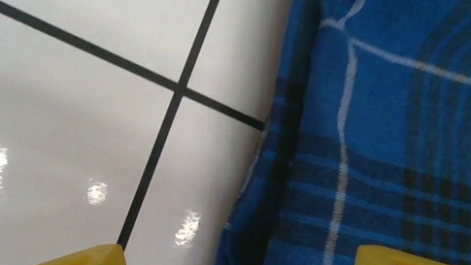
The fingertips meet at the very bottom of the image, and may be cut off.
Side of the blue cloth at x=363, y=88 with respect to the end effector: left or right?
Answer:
right
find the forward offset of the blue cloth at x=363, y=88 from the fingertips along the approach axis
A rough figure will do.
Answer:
9 cm
